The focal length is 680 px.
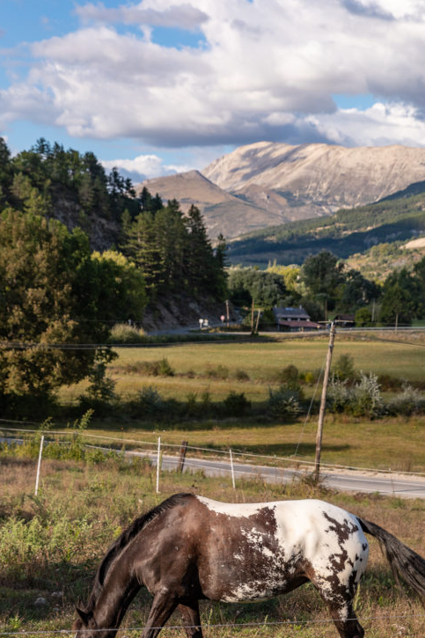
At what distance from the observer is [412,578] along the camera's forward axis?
7802mm

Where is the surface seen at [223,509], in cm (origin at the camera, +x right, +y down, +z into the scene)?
(13, 217, 763)

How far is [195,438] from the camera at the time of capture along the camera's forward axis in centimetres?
4380

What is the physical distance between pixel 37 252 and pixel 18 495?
112 ft

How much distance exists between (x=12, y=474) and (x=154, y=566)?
15707mm

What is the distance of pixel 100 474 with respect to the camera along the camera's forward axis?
23.1 m

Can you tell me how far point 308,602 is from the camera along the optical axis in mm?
10757

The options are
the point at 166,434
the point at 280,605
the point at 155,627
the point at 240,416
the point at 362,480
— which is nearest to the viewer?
the point at 155,627

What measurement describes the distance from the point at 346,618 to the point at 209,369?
69.4m

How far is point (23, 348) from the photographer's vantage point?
1842 inches

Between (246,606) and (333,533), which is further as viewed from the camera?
(246,606)

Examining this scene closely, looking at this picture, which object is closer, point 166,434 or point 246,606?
point 246,606

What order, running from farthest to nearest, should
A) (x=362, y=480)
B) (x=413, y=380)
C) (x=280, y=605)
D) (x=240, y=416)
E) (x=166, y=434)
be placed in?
(x=413, y=380), (x=240, y=416), (x=166, y=434), (x=362, y=480), (x=280, y=605)

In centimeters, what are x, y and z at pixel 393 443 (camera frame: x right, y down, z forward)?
(1223, 838, 4538)

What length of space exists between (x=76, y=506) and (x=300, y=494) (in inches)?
419

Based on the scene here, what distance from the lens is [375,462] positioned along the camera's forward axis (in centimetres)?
3853

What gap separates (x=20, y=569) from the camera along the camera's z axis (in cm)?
1129

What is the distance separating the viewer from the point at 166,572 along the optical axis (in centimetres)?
734

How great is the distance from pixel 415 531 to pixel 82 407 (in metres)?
36.2

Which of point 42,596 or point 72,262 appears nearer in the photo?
point 42,596

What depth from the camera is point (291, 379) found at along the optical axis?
70.5 metres

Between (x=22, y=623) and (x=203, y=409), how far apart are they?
4500cm

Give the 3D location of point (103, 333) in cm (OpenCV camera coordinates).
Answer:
(-830, 117, 5195)
